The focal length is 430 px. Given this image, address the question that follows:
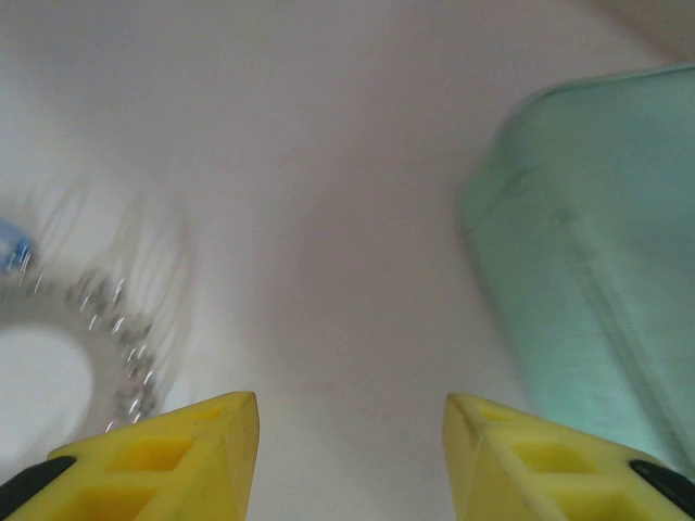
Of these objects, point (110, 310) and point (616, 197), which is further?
point (110, 310)

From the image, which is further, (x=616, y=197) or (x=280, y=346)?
(x=280, y=346)

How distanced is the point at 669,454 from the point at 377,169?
0.760 ft

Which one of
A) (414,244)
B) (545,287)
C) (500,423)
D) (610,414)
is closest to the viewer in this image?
(500,423)

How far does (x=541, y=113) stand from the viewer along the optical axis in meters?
0.237

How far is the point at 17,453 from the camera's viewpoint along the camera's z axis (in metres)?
0.224

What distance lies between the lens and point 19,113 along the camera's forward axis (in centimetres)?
30.1

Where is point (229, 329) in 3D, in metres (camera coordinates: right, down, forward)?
(-0.071, 0.042, 0.261)

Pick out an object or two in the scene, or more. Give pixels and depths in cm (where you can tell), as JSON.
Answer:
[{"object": "pale green box", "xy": [597, 304], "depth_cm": 20.5}, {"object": "blurred keyring", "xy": [109, 315]}]

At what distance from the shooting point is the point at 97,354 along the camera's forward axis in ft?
0.810

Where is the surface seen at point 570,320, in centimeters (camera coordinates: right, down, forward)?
(11.8, 3.1, 22.1)

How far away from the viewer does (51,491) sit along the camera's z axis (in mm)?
56

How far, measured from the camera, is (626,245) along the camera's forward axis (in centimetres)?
21.0

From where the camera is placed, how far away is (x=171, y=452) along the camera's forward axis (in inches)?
2.85

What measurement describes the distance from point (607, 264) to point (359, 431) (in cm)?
15.9

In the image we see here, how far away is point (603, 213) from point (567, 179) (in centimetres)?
2.5

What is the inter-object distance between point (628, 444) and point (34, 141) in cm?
39.9

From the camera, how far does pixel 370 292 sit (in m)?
0.279
